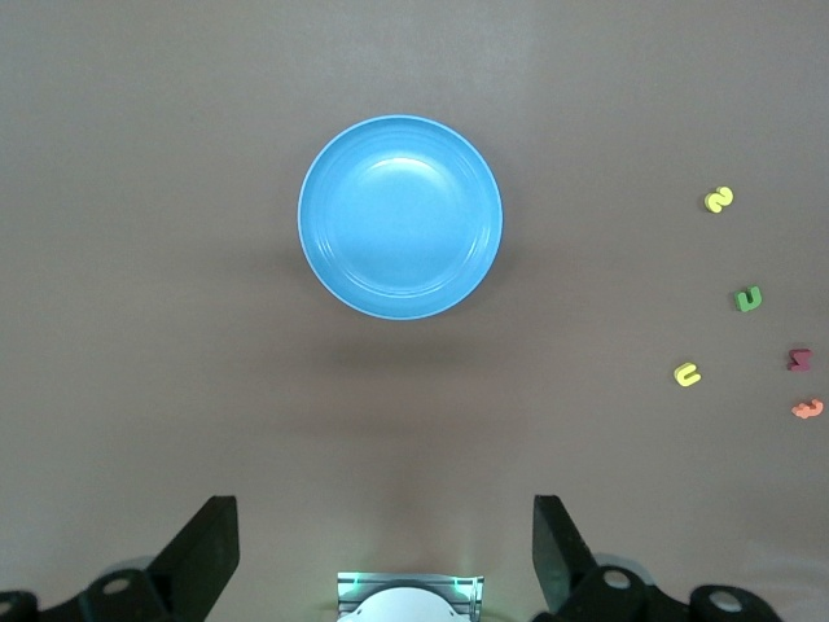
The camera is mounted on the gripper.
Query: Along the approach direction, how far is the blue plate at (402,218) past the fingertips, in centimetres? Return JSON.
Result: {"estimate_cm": 35}
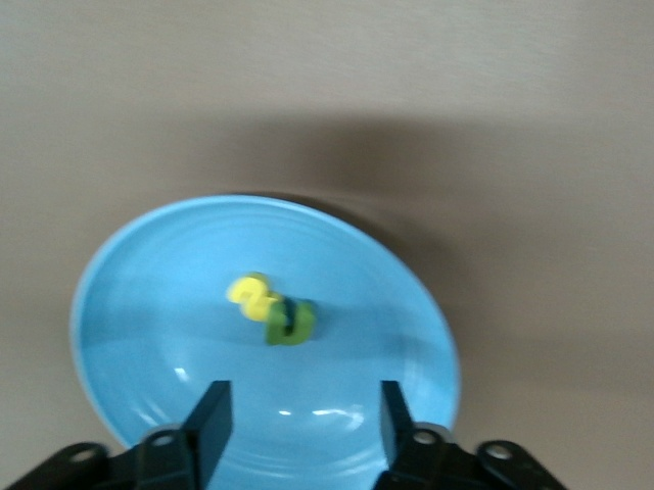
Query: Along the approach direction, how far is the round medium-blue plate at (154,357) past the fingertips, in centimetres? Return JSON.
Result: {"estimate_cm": 6}
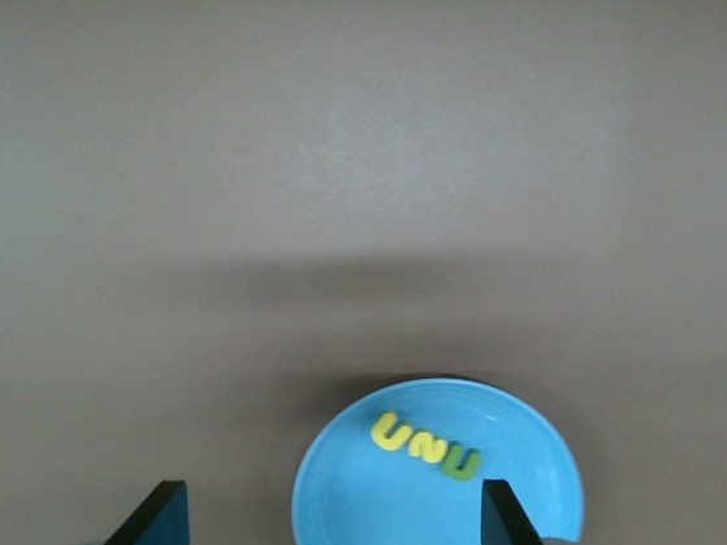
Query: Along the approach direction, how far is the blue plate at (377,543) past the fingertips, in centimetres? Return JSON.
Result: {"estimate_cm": 19}
